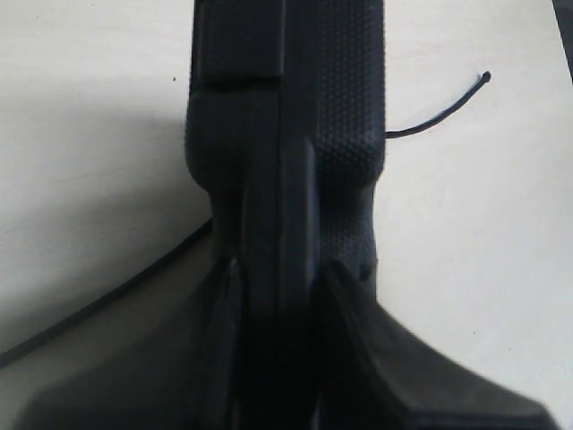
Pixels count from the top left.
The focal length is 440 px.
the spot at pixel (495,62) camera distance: 0.615 metres.
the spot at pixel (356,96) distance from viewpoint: 0.114 metres.
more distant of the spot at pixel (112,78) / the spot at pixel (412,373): The spot at pixel (112,78).
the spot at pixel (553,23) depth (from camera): 0.785 metres.
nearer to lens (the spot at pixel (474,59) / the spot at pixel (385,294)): The spot at pixel (385,294).
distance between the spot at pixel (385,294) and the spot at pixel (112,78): 0.287 metres.
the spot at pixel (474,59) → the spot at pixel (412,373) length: 0.594 metres.
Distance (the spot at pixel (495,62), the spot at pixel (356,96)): 0.592 metres.
